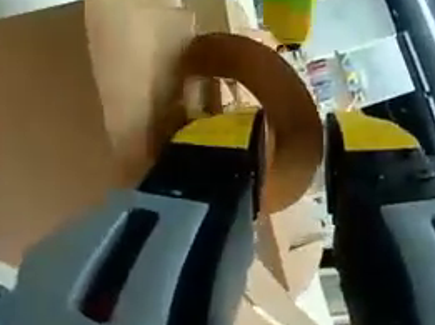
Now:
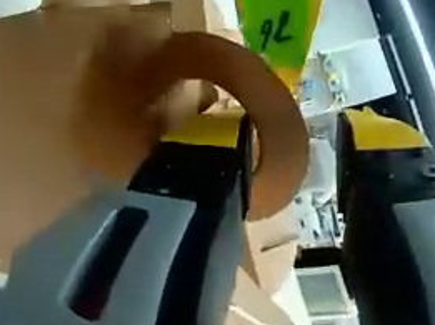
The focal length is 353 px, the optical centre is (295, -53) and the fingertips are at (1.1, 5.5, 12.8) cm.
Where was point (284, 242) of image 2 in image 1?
[307, 242]
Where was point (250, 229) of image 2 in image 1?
[277, 228]
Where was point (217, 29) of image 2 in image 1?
[239, 28]
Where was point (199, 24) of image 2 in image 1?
[222, 24]
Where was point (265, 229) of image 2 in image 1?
[290, 228]
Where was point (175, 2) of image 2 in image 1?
[199, 2]
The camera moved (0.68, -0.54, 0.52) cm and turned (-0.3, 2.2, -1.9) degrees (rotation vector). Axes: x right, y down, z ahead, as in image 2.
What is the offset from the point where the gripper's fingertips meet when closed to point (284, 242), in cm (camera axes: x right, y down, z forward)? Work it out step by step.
Match in image 1: (307, 242)
Lens distortion: too large to triangulate
Estimated depth ≈ 22.4 cm
Right of the camera ≈ -1.0 cm
Down from the camera ≈ 25.3 cm
Offset = (right, down, depth) - fingertips = (-1.0, 25.3, 22.4) - (1.1, 5.5, 12.8) = (-2.1, 19.8, 9.6) cm
Is that point where the fingertips would close? no
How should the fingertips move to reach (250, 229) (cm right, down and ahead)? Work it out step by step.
Match in image 1: (277, 228)
Lens distortion: too large to triangulate
Estimated depth ≈ 20.6 cm
Right of the camera ≈ -3.4 cm
Down from the camera ≈ 21.7 cm
Offset = (right, down, depth) - fingertips = (-3.4, 21.7, 20.6) - (1.1, 5.5, 12.8) = (-4.5, 16.2, 7.8) cm
Is that point where the fingertips would close? no
